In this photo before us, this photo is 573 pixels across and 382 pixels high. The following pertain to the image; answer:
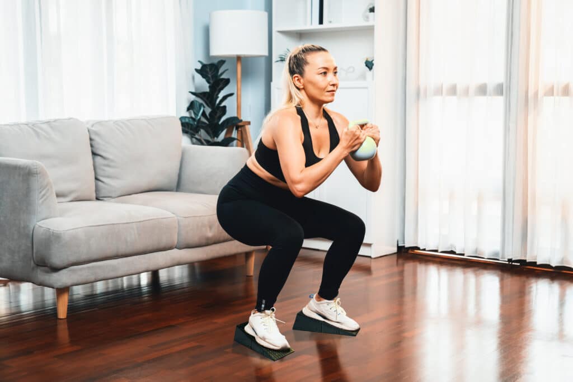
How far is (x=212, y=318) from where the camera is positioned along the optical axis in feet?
9.64

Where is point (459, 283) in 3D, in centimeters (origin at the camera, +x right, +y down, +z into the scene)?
(91, 49, 368)

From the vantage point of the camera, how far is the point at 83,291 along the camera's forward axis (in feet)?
11.3

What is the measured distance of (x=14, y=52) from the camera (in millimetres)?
3713

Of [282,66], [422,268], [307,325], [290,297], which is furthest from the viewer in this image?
[282,66]

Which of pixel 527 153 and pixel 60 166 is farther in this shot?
pixel 527 153

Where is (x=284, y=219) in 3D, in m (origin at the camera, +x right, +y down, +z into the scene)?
(-0.01, 0.10, 2.56)

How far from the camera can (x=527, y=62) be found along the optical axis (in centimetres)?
399

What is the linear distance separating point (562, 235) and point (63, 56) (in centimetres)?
299

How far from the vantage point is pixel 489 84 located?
13.5ft

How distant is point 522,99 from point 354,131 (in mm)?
1947

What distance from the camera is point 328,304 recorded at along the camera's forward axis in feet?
9.02

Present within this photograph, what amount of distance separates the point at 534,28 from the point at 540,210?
1029 mm

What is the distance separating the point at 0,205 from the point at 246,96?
2.53 meters

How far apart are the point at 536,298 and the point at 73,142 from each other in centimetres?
238

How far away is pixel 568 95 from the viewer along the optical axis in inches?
153

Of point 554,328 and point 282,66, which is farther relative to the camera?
point 282,66

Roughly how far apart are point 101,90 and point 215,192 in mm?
984

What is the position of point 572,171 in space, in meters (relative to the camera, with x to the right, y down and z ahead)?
(1.59, -0.11, 3.90)

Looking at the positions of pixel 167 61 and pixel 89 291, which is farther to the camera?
pixel 167 61

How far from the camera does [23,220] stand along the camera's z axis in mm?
2896

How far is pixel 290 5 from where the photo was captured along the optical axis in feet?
15.9

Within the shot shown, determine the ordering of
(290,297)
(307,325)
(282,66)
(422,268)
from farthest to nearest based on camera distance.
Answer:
(282,66) → (422,268) → (290,297) → (307,325)
